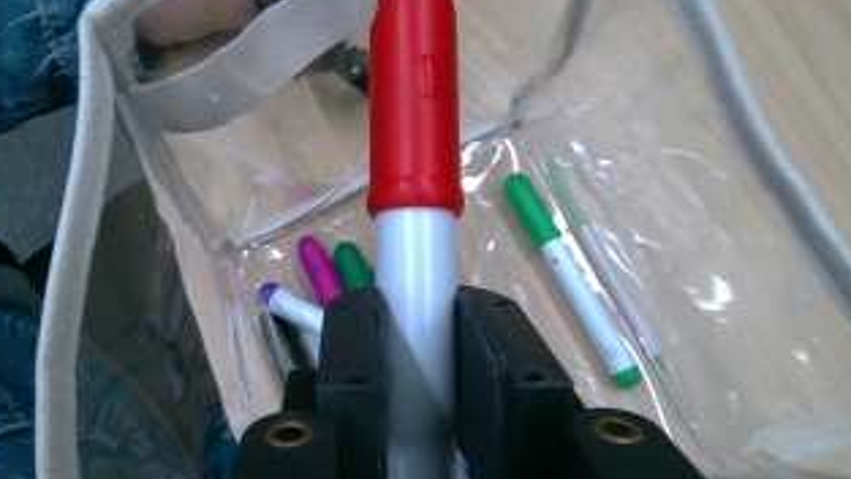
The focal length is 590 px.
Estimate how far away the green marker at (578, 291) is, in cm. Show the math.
Physical size ≈ 13.2 cm
Edge pixels: (512, 177), (633, 384)
Apparent size = √((633 - 512)² + (384 - 177)²) = 240 px
Distance = focal length × physical size / apparent size = 590 × 13.2 / 240 = 32.5 cm
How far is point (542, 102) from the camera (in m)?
0.370
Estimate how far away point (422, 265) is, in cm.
10.9
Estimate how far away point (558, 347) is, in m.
0.329
